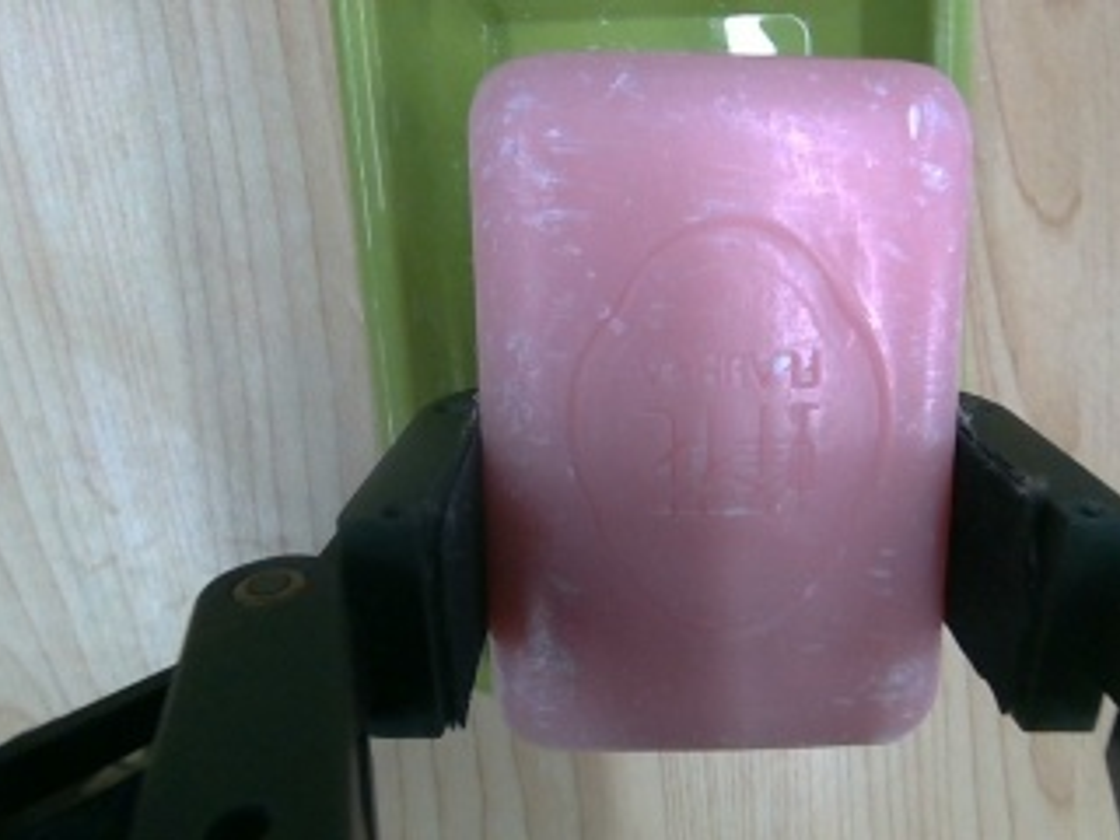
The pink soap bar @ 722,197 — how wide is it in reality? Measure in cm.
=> about 4.4cm
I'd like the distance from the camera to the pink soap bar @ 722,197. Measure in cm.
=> about 6.4cm
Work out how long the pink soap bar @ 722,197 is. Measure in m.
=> about 0.064m
